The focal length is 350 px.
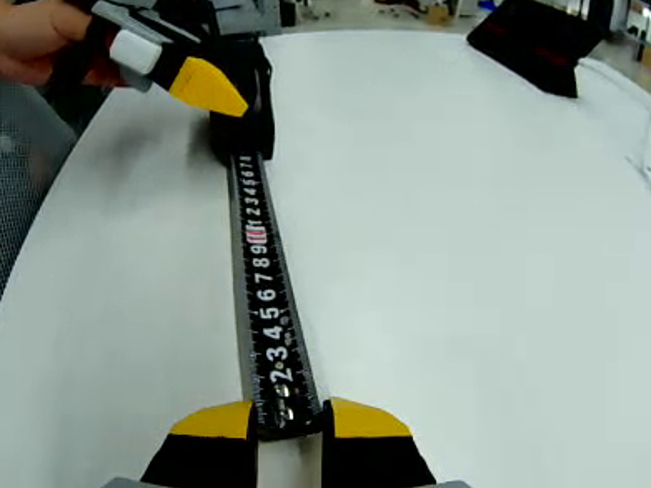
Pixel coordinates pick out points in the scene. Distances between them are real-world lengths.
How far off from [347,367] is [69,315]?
147 mm

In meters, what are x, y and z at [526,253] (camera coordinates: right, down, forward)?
(0.122, 0.007, 0.188)

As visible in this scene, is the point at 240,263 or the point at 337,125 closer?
the point at 240,263

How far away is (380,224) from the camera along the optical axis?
20.2 centimetres

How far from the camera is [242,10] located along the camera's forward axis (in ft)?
3.222

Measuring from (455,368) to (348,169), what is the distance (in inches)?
5.83

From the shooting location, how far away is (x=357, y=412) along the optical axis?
0.324ft

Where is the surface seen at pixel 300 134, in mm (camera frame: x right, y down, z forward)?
(-19, -87, 270)

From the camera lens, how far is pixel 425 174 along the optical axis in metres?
0.237

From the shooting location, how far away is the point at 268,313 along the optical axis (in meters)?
0.143

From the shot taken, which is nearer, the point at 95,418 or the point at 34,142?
the point at 95,418

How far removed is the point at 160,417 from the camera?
0.124 m

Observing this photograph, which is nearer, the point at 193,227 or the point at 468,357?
the point at 468,357

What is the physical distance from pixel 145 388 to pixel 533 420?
0.565 ft

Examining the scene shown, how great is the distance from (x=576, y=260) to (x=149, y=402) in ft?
0.814

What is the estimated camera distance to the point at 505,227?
20.3 cm

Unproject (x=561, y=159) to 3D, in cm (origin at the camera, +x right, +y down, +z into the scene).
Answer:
(21.6, -7.2, 26.1)

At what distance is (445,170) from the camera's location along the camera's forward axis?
9.45 inches

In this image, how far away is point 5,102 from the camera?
20.8 centimetres

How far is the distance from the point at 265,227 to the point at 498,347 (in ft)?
0.434

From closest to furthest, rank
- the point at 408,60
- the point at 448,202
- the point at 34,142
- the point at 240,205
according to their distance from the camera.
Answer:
the point at 240,205 → the point at 448,202 → the point at 34,142 → the point at 408,60

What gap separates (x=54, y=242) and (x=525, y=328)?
28.8 cm

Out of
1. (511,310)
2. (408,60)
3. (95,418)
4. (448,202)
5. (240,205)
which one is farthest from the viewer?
(408,60)
